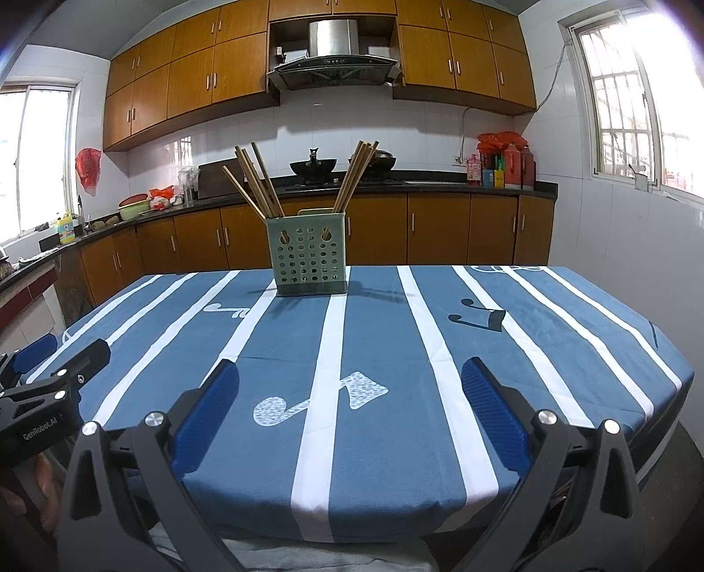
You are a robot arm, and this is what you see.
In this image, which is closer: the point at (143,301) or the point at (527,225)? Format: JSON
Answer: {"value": "point at (143,301)"}
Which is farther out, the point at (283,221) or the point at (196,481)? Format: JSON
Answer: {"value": "point at (283,221)"}
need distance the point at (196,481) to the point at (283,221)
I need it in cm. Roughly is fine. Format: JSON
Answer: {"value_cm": 38}
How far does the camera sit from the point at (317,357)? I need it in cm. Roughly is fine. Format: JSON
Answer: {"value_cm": 32}
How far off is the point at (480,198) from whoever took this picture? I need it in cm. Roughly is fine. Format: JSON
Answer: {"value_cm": 154}
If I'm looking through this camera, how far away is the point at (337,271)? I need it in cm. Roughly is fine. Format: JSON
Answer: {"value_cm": 48}
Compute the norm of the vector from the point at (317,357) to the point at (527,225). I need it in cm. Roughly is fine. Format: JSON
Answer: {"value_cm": 190}
